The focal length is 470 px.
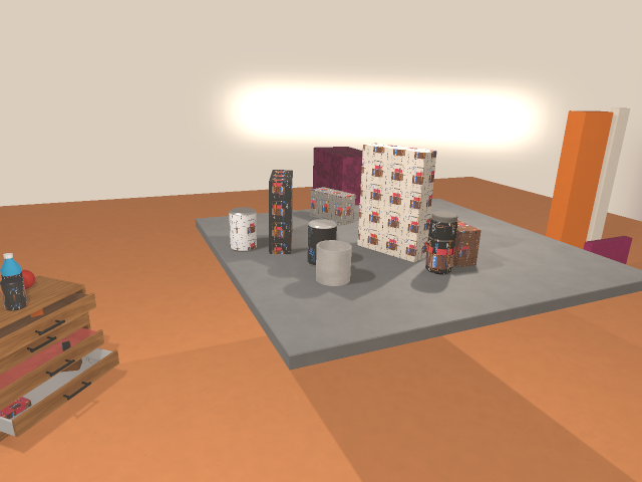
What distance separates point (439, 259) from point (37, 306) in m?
1.520

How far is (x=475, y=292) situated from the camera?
3.580 feet

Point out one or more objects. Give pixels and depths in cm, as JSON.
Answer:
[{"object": "jar", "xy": [441, 242], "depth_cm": 116.0}, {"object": "box", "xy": [396, 200], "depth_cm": 126.2}, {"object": "mug", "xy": [333, 262], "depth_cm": 108.5}]

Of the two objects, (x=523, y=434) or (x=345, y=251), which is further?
(x=523, y=434)

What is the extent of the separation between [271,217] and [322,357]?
1.698ft

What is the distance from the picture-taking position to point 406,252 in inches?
50.21

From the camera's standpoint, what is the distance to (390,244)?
1.306m

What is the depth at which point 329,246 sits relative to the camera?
115.6cm

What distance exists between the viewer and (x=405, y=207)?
1247 millimetres

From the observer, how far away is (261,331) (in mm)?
2527

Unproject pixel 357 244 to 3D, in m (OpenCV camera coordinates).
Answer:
(0.108, 0.010, 1.389)

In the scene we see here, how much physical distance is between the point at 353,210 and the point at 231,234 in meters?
0.475

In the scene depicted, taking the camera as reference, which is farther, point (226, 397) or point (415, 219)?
point (226, 397)

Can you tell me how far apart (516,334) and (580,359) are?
32.8cm

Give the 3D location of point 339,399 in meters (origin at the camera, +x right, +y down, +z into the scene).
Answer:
(0.079, 0.670, 2.005)

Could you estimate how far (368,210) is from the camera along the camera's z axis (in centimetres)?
133.4

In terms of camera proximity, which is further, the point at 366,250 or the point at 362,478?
the point at 362,478

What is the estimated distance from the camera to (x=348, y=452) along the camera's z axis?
171.5 centimetres
